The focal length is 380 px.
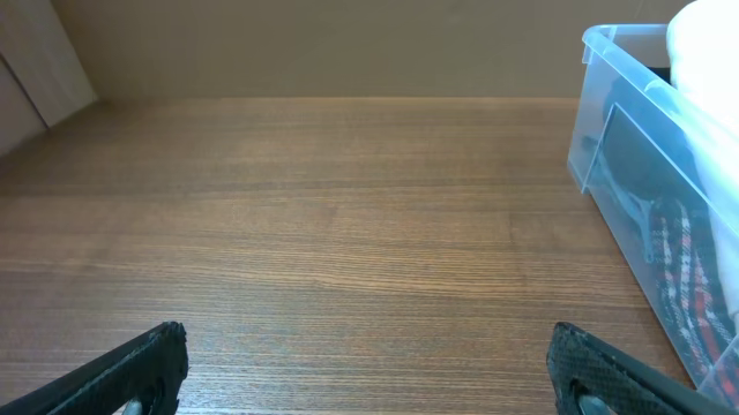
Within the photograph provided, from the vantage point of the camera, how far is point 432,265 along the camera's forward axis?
0.31 metres

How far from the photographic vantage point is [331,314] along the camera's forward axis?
0.901 ft

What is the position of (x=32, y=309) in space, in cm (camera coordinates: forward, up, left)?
(28.9, -7.9, 26.3)

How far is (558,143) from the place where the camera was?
17.86 inches

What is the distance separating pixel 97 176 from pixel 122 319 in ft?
0.80

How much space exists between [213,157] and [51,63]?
32.7cm

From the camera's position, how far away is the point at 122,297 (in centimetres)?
29.4

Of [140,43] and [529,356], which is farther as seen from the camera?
[140,43]

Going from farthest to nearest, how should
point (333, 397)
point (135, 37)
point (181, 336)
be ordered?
1. point (135, 37)
2. point (333, 397)
3. point (181, 336)

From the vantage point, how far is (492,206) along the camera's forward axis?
364 millimetres

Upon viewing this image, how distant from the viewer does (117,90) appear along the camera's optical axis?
62.0cm

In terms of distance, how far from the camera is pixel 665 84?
23.4 cm

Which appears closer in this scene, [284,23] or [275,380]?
[275,380]

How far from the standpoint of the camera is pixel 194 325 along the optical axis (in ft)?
0.89

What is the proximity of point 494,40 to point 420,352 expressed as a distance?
1.474 feet

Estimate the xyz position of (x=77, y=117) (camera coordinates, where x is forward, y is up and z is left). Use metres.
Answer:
(0.578, 0.143, 0.456)

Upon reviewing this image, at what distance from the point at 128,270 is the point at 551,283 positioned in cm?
34.8

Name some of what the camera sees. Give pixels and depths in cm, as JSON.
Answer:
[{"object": "light panel", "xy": [34, 69], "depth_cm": 52.7}]
